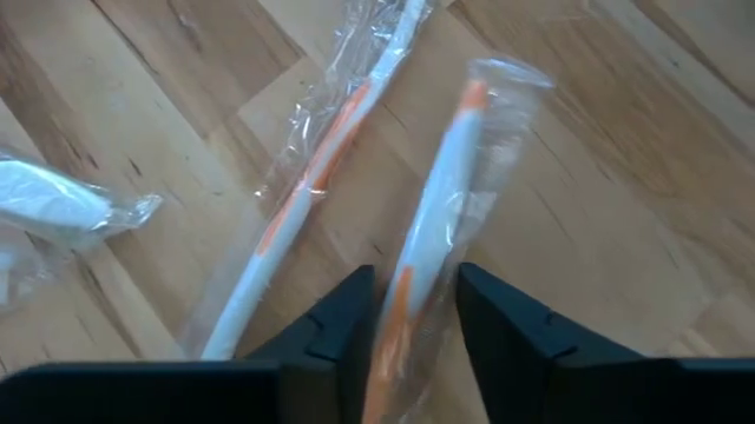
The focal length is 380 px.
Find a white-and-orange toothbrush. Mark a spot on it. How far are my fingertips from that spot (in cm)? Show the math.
Where the fingertips would meet: pixel (422, 276), depth ≈ 10.9 cm
White-and-orange toothbrush: pixel (428, 245), depth ≈ 11.0 cm
Forward = object depth − fingertip depth = 11.0 − 10.9 = 0.1 cm
Right of the fingertips ≈ 0.2 cm
Down from the fingertips ≈ -0.9 cm
Straight-line distance = √(forward² + right² + down²) = √(0.1² + 0.2² + (-0.9)²) = 0.9 cm
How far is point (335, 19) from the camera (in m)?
0.123
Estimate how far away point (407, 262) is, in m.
0.108
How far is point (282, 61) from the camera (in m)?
0.122
